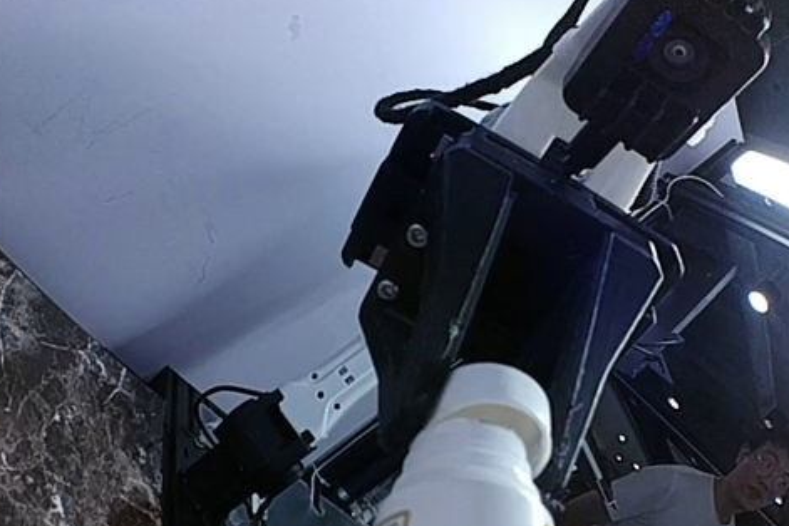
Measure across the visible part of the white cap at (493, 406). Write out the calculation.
True size ≈ 2.3 cm
Edge pixels: (448, 384), (550, 435)
Apparent size = √((550 - 448)² + (435 - 384)²) = 114 px
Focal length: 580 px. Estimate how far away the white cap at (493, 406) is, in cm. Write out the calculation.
Distance from the camera = focal length · true size / apparent size = 580 · 2.3 / 114 = 11.7 cm
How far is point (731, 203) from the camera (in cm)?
71.7
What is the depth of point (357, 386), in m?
0.53
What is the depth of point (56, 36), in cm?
44.9
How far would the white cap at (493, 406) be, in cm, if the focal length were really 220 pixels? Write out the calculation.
Distance from the camera = focal length · true size / apparent size = 220 · 2.3 / 114 = 4.4 cm
